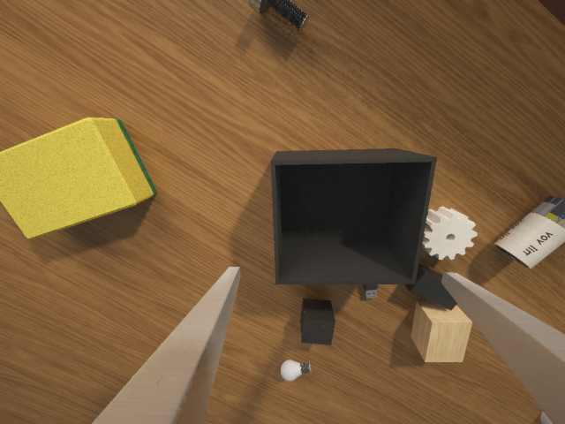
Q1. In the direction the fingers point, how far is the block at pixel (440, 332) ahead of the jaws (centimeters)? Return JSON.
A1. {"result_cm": 8.7}

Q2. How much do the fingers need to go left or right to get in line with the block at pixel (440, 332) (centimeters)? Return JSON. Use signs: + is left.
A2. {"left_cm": -12.7}

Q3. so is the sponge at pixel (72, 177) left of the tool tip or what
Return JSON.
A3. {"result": true}

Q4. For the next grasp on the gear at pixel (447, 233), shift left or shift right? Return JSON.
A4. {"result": "right"}

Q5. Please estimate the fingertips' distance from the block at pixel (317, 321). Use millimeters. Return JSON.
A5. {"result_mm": 148}

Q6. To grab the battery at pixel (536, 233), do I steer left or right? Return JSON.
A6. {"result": "right"}

